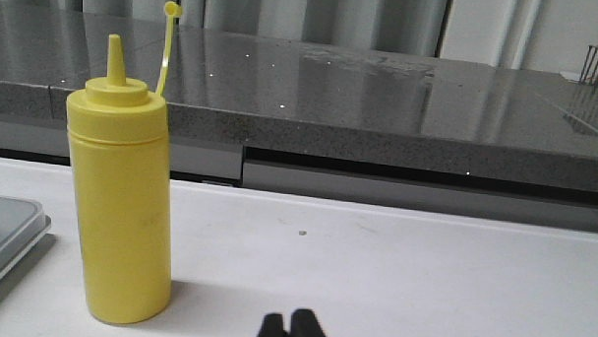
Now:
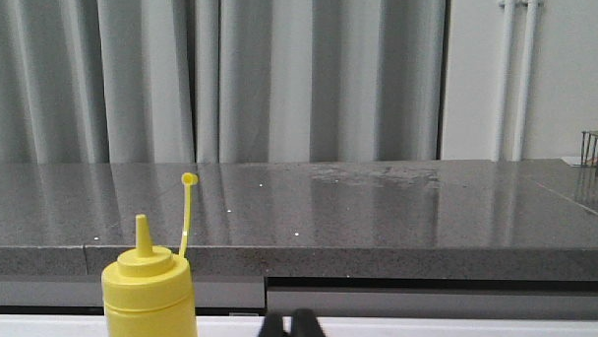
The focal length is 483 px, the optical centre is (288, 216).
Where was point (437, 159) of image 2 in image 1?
[435, 56]
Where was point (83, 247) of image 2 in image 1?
[48, 88]
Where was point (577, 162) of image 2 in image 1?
[576, 78]
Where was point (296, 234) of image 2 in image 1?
[281, 106]
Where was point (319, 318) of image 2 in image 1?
[294, 196]
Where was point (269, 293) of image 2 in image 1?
[247, 165]
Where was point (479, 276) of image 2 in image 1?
[462, 171]
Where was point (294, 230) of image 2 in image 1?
[280, 102]
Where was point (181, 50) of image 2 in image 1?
out of view
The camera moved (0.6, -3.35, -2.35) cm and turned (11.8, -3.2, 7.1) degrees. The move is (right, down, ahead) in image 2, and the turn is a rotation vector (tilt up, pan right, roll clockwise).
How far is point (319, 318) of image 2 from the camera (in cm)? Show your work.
In image 1: (294, 196)
Lens distortion: small
Corrected for the turn = (294, 196) rotated by (-11.8, 3.2, -7.1) degrees = (325, 294)
Disparity in y = 294 − 318 = -24 px
Pixels from centre = 294 − 216 = 78 px
Depth = (focal length × move down − pixels from centre × move ahead) / disparity = (483 × (-3.35) − 78 × (-2.35)) / (-24) = (-1618.05 − (-183.3)) / (-24) = -1434.75 / (-24) = 59.8 cm
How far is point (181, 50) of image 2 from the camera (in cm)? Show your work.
In image 1: out of view, so can't triangulate
Depth ≈ 113.5 cm
